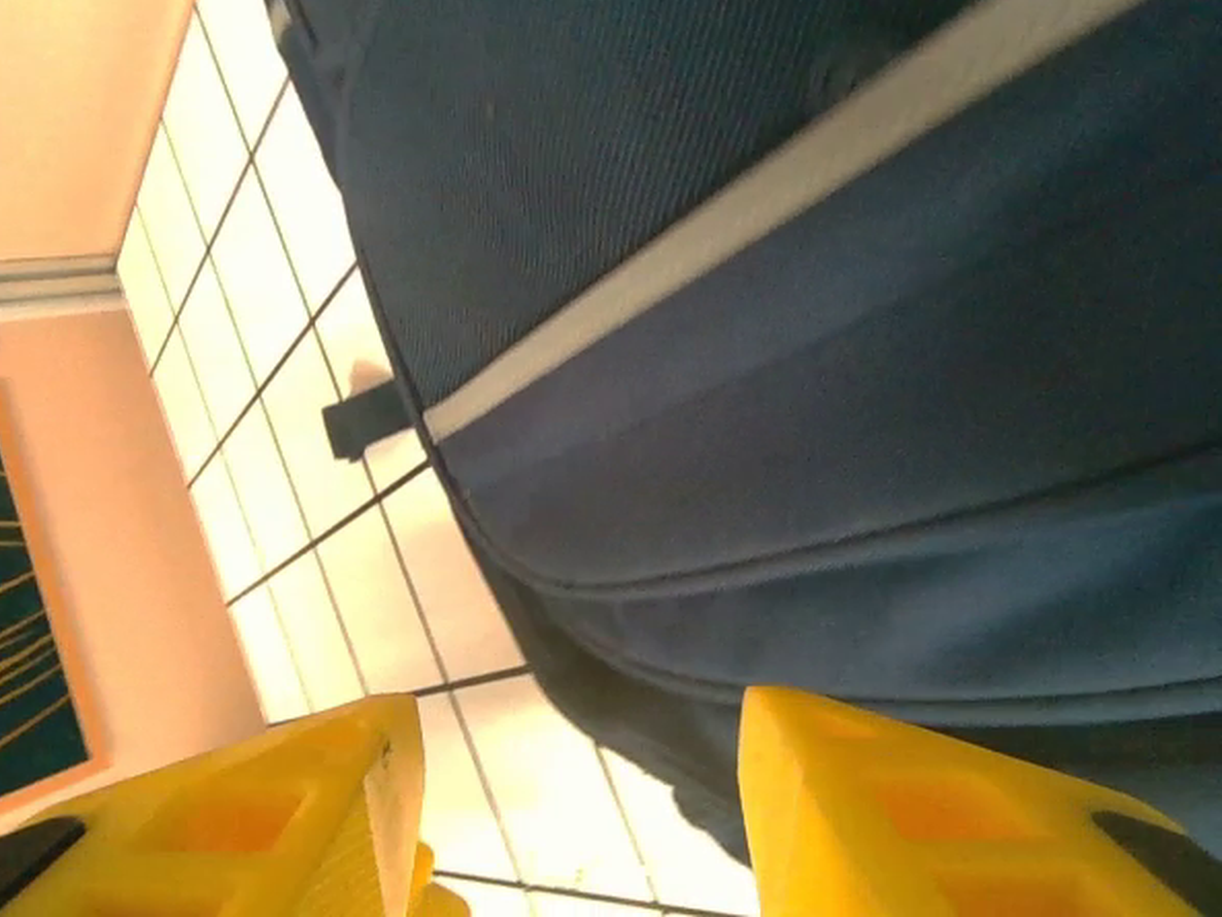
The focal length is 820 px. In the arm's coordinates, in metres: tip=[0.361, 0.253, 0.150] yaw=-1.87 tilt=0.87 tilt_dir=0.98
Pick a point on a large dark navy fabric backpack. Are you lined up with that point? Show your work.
Large dark navy fabric backpack: at (790, 252)
Where the gripper would land if it went straight down: (882, 566)
Gap right in the image ≈ -0.015 m
Gap up in the image ≈ 0.052 m
Image right, in the arm's axes = (cos(yaw), sin(yaw)) = (cos(-1.87), sin(-1.87)) = (-0.295, -0.956)
Image up, in the arm's axes = (-sin(yaw), cos(yaw)) = (0.956, -0.295)
Move = gap right × image right + gap up × image up = -0.015 × (-0.295, -0.956) + 0.052 × (0.956, -0.295) = (0.054, -0.001) m
Target = tip + move = (0.361, 0.253) + (0.054, -0.001) = (0.415, 0.252) m
Distance to move = √(0.054² + (-0.001)²) = 0.054 m
Lined up (within 0.02 m)? 0.054 ≥ 0.02, so no
